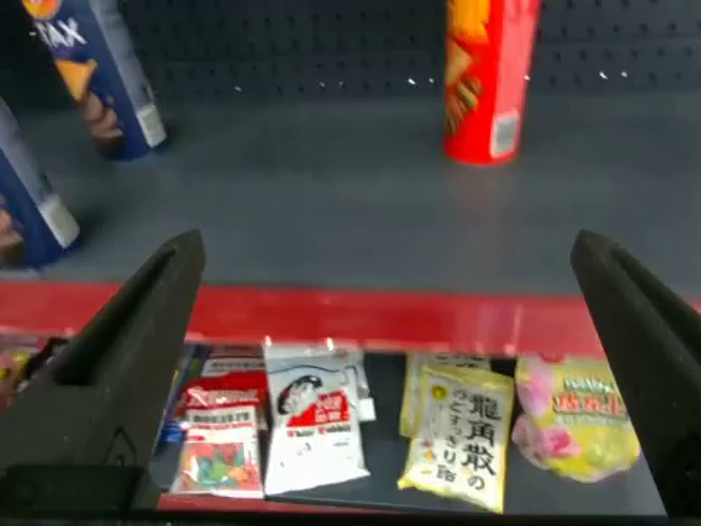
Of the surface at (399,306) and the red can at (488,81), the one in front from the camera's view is the surface at (399,306).
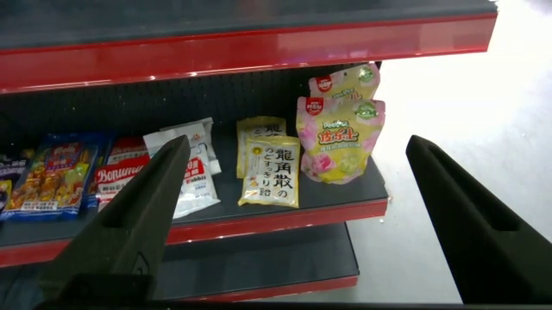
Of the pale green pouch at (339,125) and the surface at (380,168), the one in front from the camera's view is the pale green pouch at (339,125).
